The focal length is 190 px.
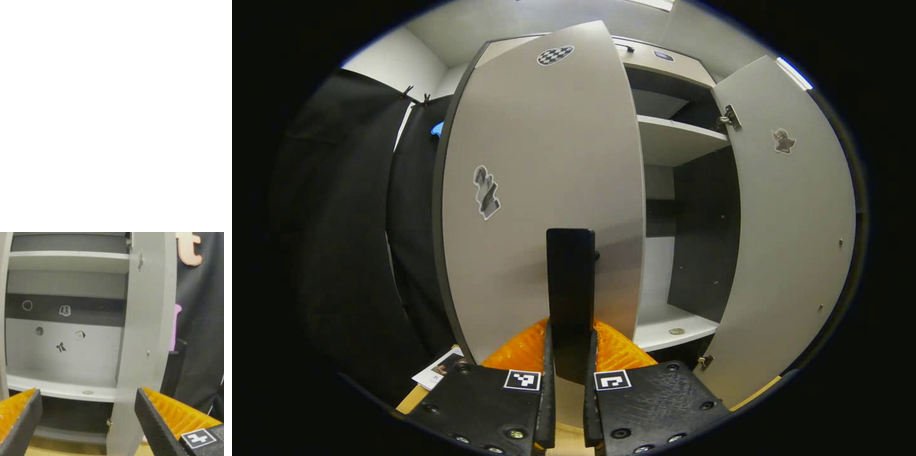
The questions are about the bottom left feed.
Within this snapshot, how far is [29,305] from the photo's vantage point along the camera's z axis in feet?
2.552

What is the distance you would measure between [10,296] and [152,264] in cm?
73.5

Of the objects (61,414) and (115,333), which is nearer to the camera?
(61,414)

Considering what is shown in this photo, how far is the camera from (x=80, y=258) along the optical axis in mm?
455

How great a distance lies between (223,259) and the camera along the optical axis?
1.015 metres

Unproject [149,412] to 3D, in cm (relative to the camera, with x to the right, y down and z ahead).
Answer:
(2.7, 5.4, 12.1)

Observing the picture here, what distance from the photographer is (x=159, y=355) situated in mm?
230

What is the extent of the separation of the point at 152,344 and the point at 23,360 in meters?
0.779

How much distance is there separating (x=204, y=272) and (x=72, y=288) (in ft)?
2.777

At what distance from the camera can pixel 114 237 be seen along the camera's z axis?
2.234 feet

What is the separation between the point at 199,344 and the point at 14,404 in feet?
3.947

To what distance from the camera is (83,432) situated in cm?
65.3

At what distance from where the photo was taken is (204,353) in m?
1.150

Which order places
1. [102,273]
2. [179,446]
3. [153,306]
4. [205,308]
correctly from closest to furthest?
[179,446], [153,306], [102,273], [205,308]

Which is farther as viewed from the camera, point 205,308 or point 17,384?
point 205,308

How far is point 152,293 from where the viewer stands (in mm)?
262

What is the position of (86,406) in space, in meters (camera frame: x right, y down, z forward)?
(-0.088, 0.276, 0.685)

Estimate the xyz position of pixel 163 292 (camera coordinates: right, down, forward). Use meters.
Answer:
(0.064, -0.069, 0.213)

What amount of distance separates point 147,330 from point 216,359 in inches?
44.03

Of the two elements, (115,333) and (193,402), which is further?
(193,402)

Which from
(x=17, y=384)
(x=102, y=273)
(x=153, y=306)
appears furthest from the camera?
(x=102, y=273)

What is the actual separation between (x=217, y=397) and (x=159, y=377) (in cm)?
128.1

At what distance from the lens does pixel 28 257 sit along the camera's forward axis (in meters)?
0.439
